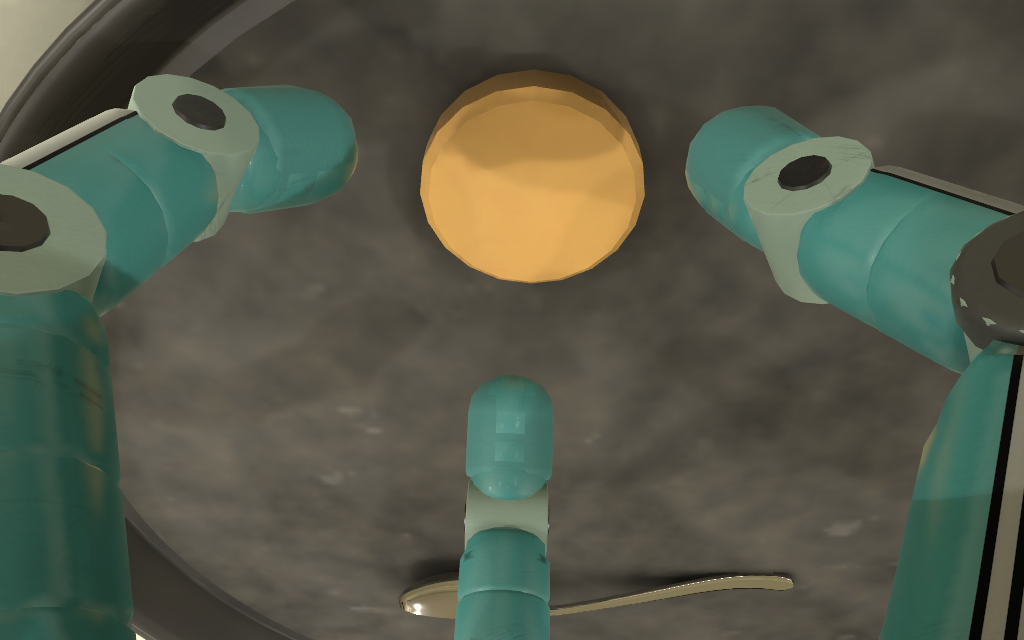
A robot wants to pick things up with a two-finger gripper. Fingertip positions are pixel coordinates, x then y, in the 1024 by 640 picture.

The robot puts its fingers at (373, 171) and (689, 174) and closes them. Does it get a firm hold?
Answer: Yes

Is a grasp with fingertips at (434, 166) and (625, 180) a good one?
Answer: No

